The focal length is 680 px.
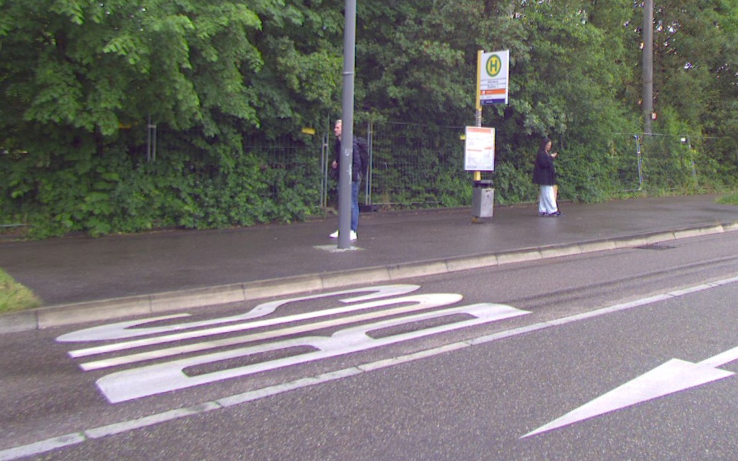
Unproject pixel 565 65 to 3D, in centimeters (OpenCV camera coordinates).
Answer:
(578, -463, 1922)

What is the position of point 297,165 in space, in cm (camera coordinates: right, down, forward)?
(-145, -130, 1418)

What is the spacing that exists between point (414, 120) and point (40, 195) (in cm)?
1002

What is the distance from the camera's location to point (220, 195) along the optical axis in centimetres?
1297

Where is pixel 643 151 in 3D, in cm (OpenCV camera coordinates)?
(895, -244, 2131)

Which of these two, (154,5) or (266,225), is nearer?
(154,5)

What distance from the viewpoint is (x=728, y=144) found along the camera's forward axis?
80.5 feet

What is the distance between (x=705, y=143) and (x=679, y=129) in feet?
6.23

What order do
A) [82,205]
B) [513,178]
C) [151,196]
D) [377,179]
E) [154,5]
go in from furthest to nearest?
[513,178]
[377,179]
[151,196]
[82,205]
[154,5]

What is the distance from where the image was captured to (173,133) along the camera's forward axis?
13.0 metres

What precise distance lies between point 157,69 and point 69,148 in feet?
8.08

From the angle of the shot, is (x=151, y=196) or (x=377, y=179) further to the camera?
(x=377, y=179)

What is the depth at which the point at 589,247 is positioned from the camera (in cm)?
1128

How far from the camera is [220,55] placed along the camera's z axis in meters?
11.0

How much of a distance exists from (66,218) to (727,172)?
2323 cm

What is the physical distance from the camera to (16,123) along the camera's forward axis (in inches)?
421

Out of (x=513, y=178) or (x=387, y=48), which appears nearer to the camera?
(x=387, y=48)

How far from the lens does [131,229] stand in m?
12.0

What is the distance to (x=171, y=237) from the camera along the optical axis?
11.2 m

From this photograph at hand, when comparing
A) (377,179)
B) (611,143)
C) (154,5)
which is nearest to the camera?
(154,5)

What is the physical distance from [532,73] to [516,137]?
2.07m

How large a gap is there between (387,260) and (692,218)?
337 inches

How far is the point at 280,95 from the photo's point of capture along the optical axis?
12.9 meters
